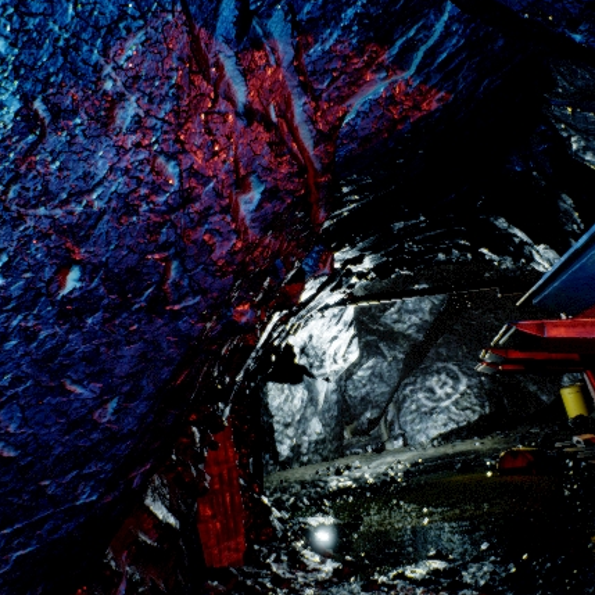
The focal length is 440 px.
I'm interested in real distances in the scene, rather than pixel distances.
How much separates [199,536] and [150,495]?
197 centimetres

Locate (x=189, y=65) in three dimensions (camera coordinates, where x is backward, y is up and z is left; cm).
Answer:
(-158, 77, 35)

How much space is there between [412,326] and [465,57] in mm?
15304

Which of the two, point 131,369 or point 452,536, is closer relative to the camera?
point 131,369

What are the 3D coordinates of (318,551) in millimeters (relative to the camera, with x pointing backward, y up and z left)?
(-5747, -3410, -291)

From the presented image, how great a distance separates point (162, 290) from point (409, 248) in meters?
3.67

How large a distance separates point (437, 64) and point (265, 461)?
41.6ft

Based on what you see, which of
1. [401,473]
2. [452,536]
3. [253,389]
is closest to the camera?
[452,536]

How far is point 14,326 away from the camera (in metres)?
1.67

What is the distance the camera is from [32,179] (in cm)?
147

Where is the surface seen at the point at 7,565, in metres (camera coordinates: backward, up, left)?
(-2.22, -1.31, 1.40)

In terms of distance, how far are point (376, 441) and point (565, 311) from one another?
13.9 meters

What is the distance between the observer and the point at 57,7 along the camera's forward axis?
1.30m

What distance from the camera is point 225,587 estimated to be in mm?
4557

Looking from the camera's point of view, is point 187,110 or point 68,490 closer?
point 187,110

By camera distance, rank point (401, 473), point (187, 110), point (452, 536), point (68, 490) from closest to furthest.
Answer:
1. point (187, 110)
2. point (68, 490)
3. point (452, 536)
4. point (401, 473)

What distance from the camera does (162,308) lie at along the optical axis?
200 cm

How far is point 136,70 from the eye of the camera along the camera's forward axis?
1490mm

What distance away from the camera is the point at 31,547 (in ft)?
7.37

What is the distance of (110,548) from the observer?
307 centimetres

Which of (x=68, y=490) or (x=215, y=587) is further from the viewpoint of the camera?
(x=215, y=587)

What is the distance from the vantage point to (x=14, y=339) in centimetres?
170

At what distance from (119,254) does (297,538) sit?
5.72 metres
